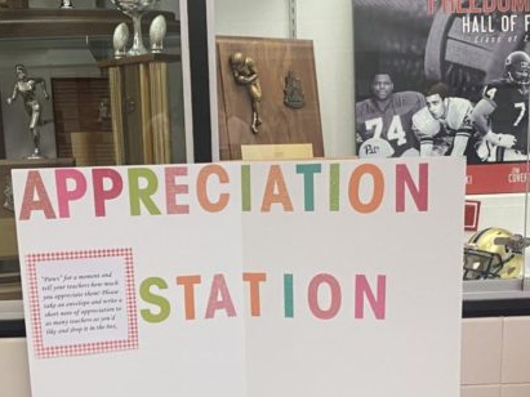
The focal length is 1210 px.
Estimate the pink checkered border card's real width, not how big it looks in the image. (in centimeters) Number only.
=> 19
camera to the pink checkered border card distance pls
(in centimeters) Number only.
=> 197
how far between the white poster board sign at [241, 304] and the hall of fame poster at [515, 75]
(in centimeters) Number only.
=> 74
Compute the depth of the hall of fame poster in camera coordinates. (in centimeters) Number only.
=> 231
